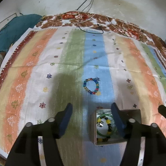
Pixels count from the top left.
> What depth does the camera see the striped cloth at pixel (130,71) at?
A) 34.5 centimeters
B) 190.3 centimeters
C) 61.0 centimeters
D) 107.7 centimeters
A)
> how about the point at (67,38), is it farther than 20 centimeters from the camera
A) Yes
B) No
A)
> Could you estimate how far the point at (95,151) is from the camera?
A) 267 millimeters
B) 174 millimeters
B)
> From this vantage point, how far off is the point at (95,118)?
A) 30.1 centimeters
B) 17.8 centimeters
B)
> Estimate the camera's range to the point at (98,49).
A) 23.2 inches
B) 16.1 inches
B)
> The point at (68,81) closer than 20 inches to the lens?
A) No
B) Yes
B)
